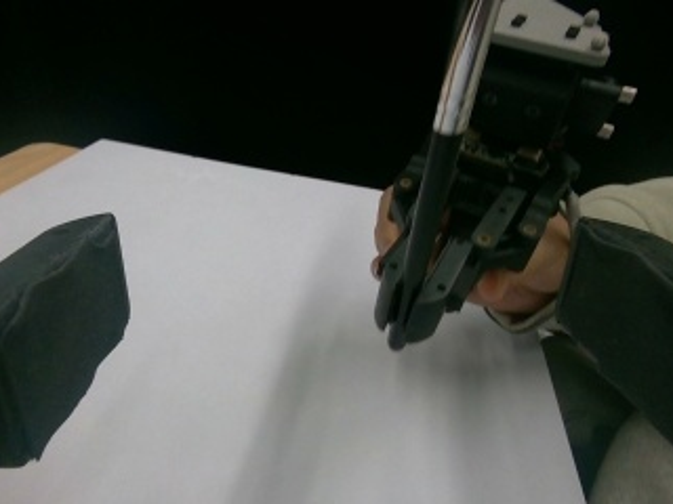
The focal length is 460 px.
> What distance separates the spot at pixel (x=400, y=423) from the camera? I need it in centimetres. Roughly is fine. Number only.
27
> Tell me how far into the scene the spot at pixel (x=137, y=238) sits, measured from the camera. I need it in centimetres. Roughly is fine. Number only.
40
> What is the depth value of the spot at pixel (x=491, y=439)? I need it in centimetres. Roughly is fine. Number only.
27
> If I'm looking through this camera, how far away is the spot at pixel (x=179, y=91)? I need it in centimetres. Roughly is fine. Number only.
101
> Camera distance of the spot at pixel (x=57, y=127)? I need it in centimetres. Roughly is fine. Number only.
120
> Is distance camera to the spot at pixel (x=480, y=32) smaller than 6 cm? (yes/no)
No.
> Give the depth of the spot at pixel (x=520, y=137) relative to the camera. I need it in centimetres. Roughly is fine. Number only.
22
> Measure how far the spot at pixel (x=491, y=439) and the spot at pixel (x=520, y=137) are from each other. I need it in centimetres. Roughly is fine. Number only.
17
